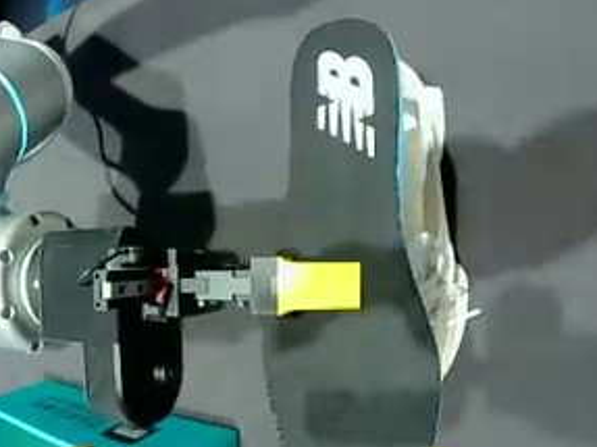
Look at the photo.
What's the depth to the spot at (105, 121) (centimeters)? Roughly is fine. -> about 55 centimetres
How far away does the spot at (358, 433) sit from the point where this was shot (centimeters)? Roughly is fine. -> about 19 centimetres
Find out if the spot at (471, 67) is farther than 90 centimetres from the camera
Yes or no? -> no
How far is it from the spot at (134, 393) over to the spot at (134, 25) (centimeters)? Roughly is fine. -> about 51 centimetres
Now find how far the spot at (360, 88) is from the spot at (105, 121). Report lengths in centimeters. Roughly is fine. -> about 45 centimetres
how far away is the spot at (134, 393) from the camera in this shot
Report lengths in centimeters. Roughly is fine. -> about 21 centimetres
